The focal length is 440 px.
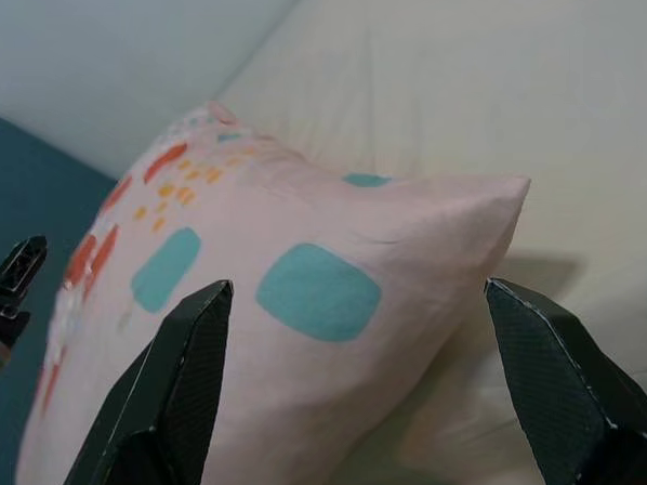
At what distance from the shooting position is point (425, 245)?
0.550 feet

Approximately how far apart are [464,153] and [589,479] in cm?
25.5

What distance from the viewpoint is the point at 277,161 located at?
255mm

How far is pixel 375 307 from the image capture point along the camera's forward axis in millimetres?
173

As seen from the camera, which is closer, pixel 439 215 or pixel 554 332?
pixel 554 332

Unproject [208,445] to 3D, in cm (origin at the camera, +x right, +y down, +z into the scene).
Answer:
(-2.3, 4.1, 8.8)

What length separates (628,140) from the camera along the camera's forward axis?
0.21 metres

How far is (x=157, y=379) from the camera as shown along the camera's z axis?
7.5 cm

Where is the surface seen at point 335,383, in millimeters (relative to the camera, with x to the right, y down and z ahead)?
(5, 57, 178)

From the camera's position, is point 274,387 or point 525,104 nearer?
point 274,387

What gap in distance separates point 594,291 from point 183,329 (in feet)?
0.59

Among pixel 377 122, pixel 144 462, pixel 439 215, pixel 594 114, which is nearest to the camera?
pixel 144 462

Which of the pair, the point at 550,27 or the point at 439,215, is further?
the point at 550,27

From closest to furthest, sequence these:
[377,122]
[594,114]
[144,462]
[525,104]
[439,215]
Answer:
[144,462] → [439,215] → [594,114] → [525,104] → [377,122]

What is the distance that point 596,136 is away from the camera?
0.730ft

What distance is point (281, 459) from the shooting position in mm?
186

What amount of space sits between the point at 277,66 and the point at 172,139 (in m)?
0.61

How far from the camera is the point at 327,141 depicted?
0.52m

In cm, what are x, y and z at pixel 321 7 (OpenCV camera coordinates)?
(-0.3, -49.3, 90.5)

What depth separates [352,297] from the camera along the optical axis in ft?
0.57

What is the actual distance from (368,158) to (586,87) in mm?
200

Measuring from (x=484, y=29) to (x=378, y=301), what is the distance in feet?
0.98
